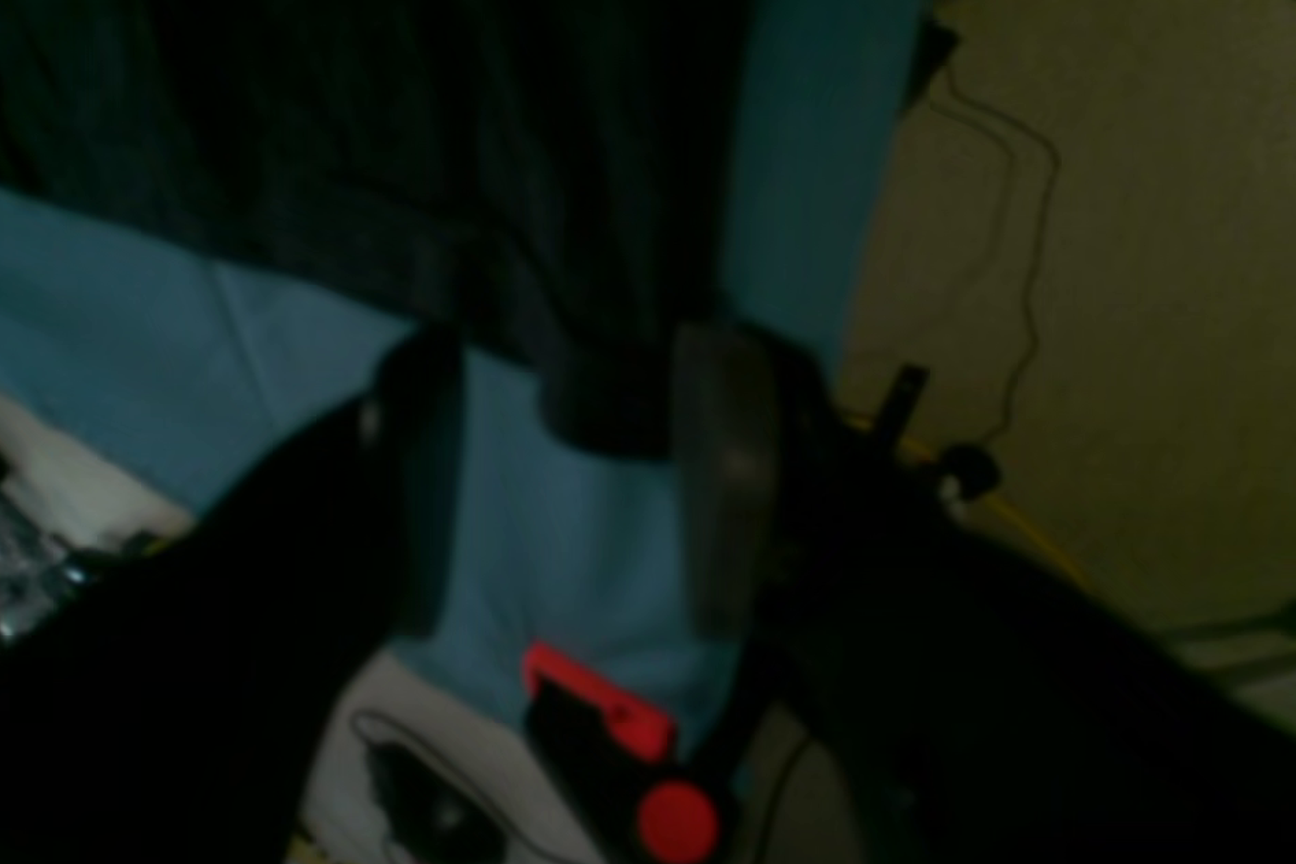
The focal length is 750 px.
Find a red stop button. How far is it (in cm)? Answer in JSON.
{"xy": [680, 822], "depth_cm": 22.5}
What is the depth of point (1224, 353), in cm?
75.2
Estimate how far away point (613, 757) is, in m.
0.244
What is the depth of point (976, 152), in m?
0.760
